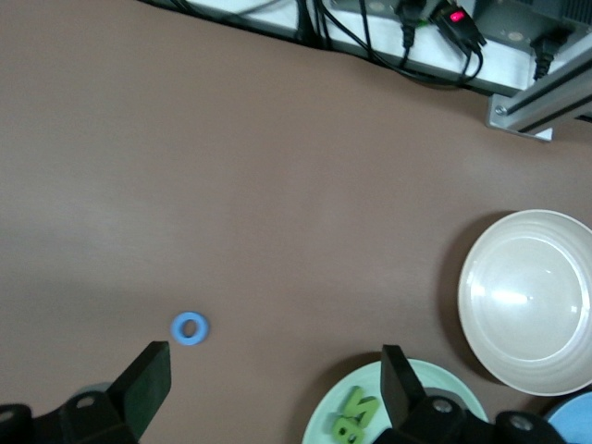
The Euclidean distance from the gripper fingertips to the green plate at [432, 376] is 26 centimetres.
